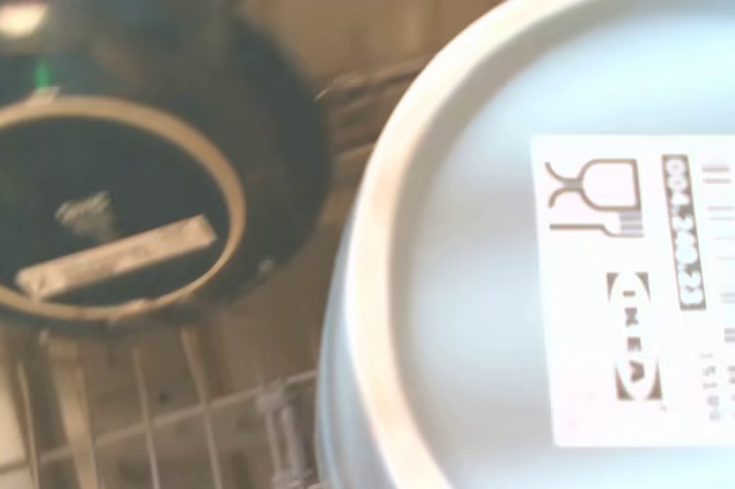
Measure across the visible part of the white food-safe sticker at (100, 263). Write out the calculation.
True size ≈ 9.1 cm
Endpoints: (22, 287), (212, 229)
Size in pixels = √((212 - 22)² + (287 - 229)²) = 199 px
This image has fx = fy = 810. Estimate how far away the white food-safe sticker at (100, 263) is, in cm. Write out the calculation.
Depth = focal length × true size / size in pixels = 810 × 9.1 / 199 = 37.0 cm
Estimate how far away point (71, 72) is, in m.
0.29
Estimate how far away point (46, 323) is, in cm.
40.0
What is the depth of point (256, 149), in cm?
34.4
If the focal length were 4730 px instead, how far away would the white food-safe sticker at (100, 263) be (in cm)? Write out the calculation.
Depth = focal length × true size / size in pixels = 4730 × 9.1 / 199 = 216.3 cm
